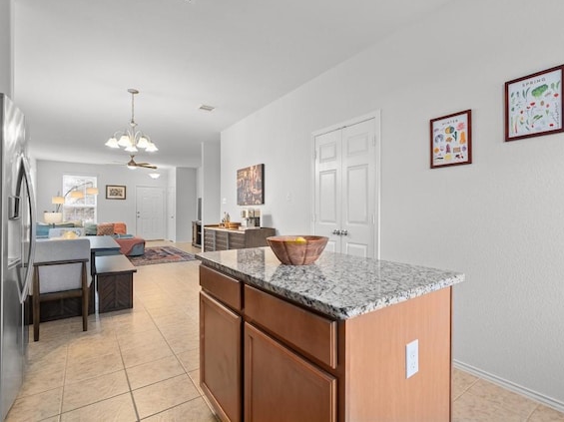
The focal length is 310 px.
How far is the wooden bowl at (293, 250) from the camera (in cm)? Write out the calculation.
Opposite edges: (267, 241), (328, 240)
Physical size ≈ 28.4 cm
Apparent size = √((328 − 267)² + (241 − 240)²) = 61 px
Distance from the camera = focal length × physical size ÷ apparent size = 310 × 28.4 ÷ 61 = 144.3 cm
